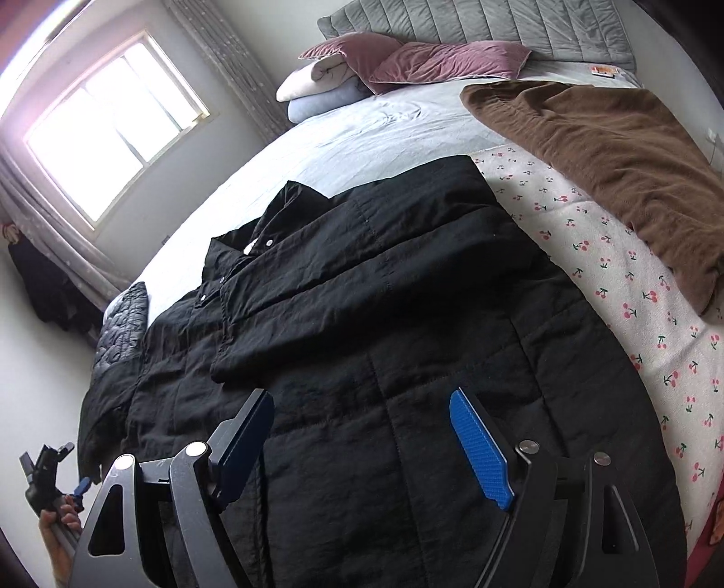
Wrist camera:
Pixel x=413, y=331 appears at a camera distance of 20 centimeters.
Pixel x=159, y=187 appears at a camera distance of 162 centimeters.
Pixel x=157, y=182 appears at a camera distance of 160 centimeters.
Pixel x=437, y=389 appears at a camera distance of 17 centimeters.
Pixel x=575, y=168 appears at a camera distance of 22 centimeters.
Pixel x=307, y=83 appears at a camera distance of 100 centimeters.
